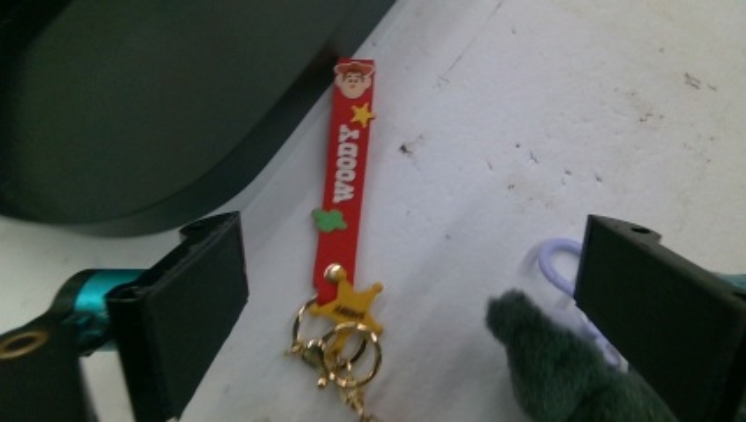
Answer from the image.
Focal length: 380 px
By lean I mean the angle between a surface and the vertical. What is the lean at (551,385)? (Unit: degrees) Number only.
76
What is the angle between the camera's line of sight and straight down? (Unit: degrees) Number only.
14
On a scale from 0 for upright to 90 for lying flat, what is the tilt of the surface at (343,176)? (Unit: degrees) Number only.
80
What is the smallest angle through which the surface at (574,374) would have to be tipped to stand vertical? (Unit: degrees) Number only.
81
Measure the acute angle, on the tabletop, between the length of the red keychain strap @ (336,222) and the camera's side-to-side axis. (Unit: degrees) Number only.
84
